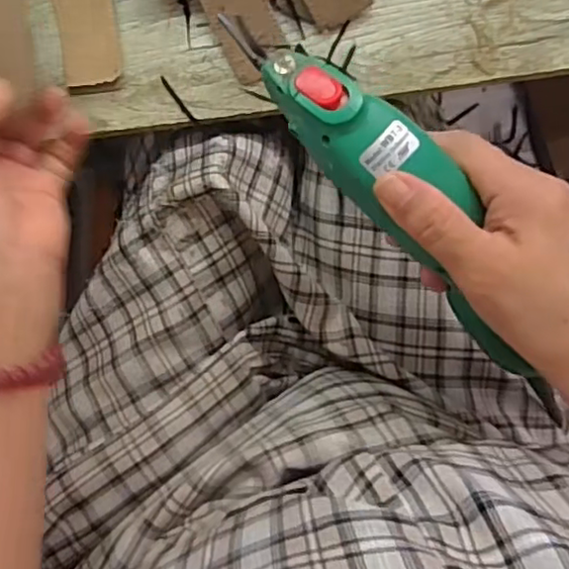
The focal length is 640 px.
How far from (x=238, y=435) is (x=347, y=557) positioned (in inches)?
6.76

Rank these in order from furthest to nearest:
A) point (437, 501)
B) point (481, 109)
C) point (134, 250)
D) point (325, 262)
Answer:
point (481, 109), point (325, 262), point (134, 250), point (437, 501)

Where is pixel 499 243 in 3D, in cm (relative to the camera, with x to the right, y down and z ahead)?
(8.5, -1.8, 27.5)

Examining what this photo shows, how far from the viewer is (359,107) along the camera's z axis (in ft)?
0.90

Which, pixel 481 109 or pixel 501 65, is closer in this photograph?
pixel 501 65

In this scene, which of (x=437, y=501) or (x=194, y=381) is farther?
(x=194, y=381)

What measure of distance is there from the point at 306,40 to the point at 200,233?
135mm

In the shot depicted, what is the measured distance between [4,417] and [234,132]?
0.21 metres

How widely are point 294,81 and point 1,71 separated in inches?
6.39

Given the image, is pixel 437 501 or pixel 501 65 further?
pixel 501 65

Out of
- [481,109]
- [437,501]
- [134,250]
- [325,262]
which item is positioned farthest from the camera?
[481,109]

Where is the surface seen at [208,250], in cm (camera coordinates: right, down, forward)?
(-4.9, -2.2, 39.7)

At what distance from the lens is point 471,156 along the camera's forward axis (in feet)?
0.95

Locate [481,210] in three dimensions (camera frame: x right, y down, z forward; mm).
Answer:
(85, -35, 296)

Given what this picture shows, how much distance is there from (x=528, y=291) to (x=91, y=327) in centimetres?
25.9

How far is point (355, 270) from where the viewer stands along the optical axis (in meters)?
0.42

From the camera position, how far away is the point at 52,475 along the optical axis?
37.5 centimetres

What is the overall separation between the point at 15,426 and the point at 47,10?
0.25 meters

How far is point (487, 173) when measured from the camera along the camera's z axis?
288mm

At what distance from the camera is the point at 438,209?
272 millimetres

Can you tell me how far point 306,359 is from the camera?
1.444 ft

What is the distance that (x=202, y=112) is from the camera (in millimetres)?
380

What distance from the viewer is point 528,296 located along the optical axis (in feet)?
0.90
